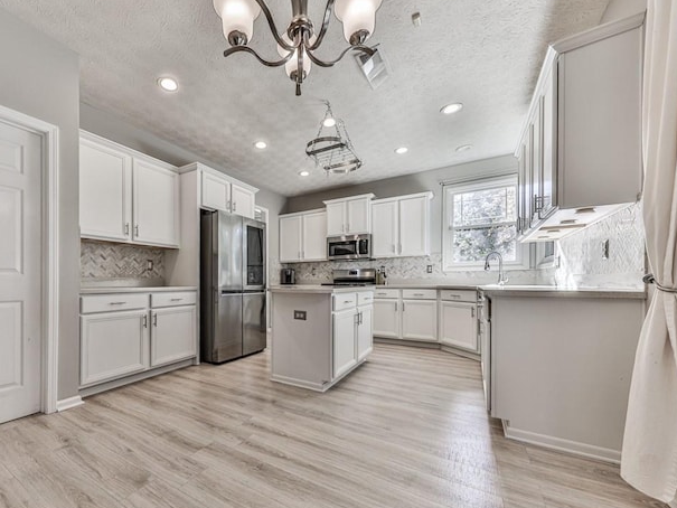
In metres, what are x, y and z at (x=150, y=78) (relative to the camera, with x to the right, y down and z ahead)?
(-1.63, -1.51, 2.42)

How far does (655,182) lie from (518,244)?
307cm

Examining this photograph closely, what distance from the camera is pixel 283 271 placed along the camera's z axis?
567 centimetres

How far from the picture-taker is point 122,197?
280 centimetres

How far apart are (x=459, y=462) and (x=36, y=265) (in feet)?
9.89

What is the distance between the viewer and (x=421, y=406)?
2158 millimetres

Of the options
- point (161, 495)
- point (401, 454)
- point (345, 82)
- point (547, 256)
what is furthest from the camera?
point (547, 256)

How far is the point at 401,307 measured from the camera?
13.7 ft

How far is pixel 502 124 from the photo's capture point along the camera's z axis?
326cm

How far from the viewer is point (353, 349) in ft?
9.25

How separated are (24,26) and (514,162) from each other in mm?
5135

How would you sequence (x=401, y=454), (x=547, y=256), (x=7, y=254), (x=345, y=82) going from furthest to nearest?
(x=547, y=256), (x=345, y=82), (x=7, y=254), (x=401, y=454)

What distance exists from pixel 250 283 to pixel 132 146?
207 cm

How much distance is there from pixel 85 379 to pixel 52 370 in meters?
0.31

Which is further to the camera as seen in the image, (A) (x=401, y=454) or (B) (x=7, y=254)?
(B) (x=7, y=254)

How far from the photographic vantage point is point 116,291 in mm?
2453

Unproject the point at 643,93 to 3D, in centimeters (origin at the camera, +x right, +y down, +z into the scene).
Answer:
(136, -71, 130)

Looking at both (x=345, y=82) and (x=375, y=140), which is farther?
(x=375, y=140)

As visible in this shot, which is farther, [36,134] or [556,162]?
[36,134]

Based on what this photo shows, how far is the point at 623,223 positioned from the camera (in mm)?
1679

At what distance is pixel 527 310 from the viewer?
1723 millimetres

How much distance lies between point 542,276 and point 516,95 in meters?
2.21

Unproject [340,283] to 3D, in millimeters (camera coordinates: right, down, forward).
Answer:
(30, 542, 5111)
